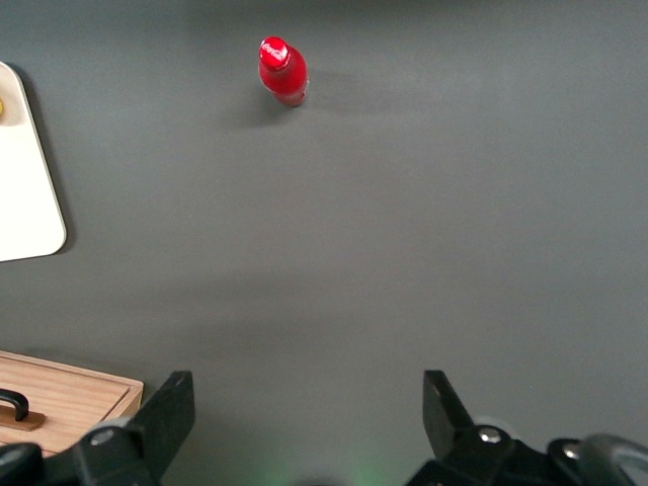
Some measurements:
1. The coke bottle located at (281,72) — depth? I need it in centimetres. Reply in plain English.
Close to 37.4cm.
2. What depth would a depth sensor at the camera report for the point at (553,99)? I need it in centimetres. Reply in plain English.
54.1cm or so.
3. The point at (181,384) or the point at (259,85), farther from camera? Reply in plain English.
Farther: the point at (259,85)
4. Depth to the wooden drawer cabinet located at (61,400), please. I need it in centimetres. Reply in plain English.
Its depth is about 55.2cm.
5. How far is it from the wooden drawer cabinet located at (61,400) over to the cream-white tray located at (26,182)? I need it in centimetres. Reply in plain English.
Straight line: 31.4cm.
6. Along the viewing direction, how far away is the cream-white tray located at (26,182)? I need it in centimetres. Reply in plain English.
Estimated at 54.5cm.
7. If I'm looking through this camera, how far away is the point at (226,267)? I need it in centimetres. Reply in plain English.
Depth: 58.1cm.
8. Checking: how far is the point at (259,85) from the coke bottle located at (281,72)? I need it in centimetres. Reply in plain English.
Straight line: 16.7cm.
